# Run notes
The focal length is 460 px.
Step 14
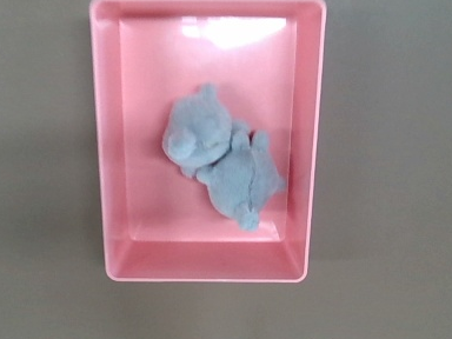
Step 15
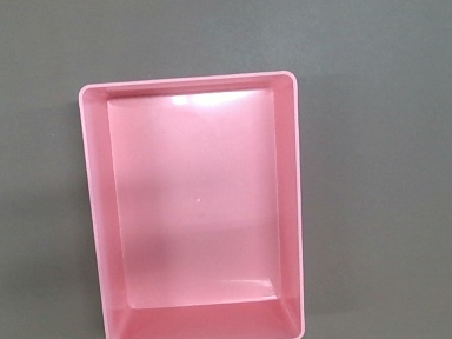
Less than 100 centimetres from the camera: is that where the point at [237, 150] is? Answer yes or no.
yes
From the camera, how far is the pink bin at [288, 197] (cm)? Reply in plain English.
The distance between the lens and the pink bin at [288, 197] is 57.3 centimetres.
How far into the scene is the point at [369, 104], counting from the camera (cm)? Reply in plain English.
The camera sees the point at [369, 104] at a depth of 61.2 centimetres.
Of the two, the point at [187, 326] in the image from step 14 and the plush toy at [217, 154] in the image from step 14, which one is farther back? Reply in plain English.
Of the pair the point at [187, 326] in the image from step 14 and the plush toy at [217, 154] in the image from step 14, the one farther out is the point at [187, 326] in the image from step 14.
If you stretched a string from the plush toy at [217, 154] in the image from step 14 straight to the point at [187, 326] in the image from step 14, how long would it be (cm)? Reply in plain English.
The actual distance between the plush toy at [217, 154] in the image from step 14 and the point at [187, 326] in the image from step 14 is close to 28.2 centimetres.
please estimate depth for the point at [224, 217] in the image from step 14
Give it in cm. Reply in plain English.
The camera's distance to the point at [224, 217] in the image from step 14 comes out to 62.9 centimetres.
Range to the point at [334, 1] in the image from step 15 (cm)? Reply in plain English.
The estimated depth of the point at [334, 1] in the image from step 15 from the camera is 59.2 centimetres.
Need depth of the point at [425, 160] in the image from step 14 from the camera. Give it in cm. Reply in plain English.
In camera coordinates, the point at [425, 160] in the image from step 14 has a depth of 61.5 centimetres.
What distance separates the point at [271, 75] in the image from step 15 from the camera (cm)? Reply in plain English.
The point at [271, 75] in the image from step 15 has a depth from the camera of 51.7 centimetres.
